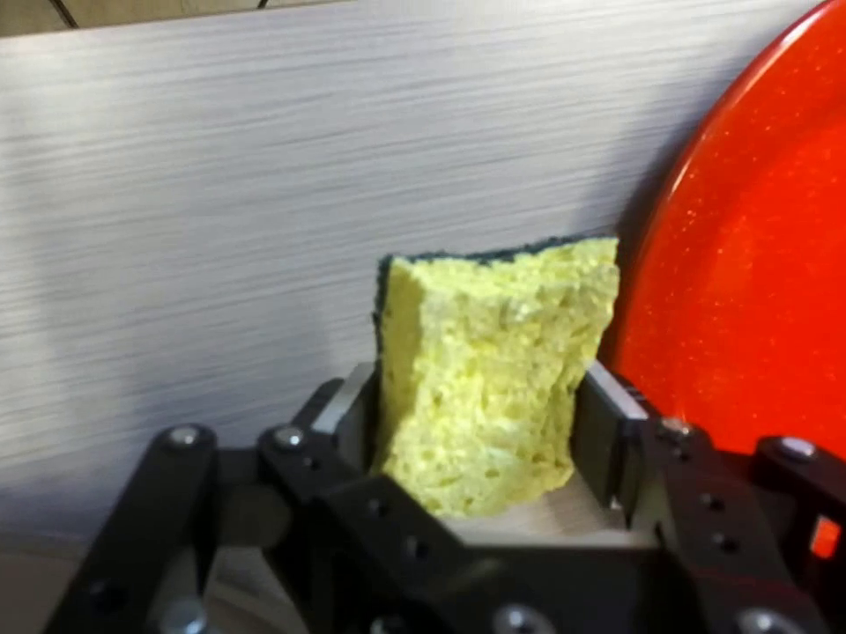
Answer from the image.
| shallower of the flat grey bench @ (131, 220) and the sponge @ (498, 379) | The sponge. |
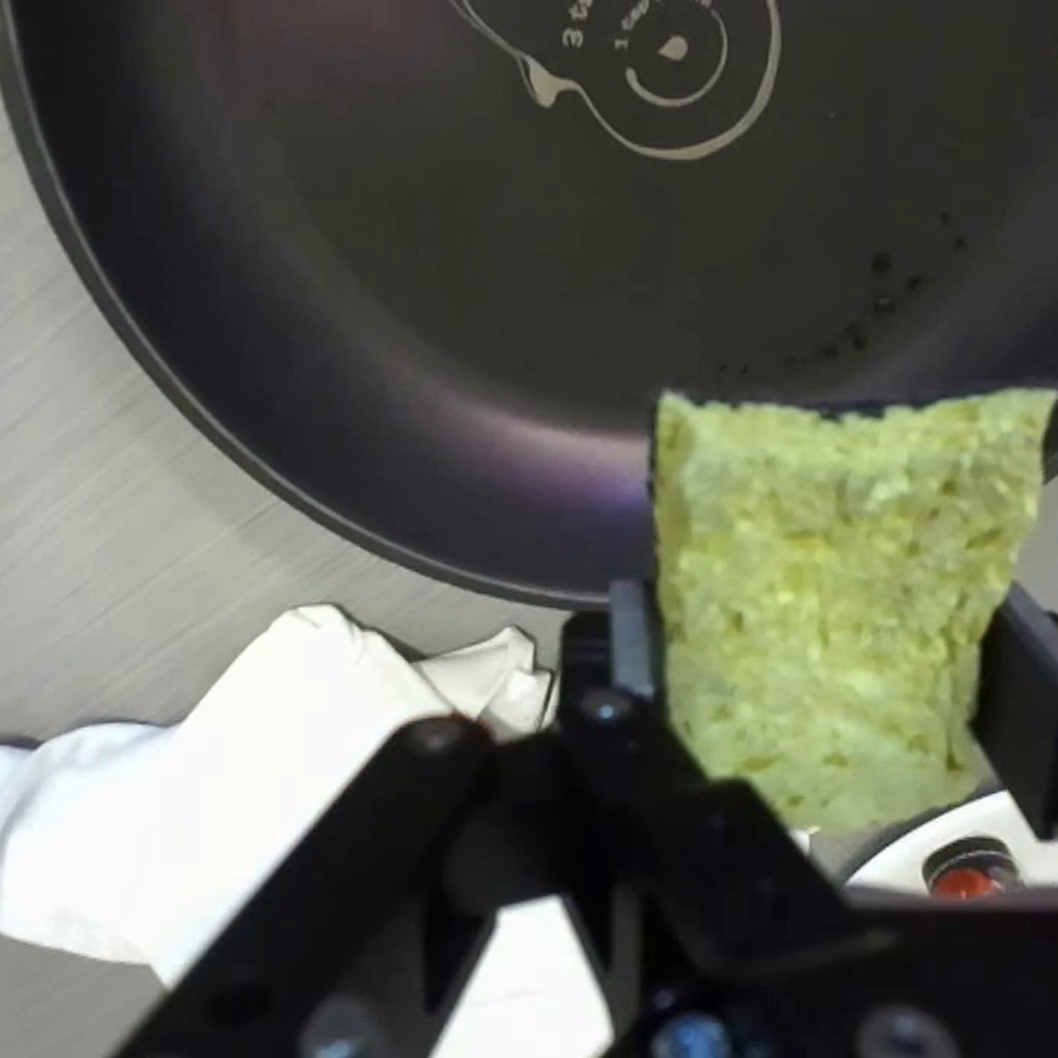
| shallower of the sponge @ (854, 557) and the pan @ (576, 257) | The sponge. |
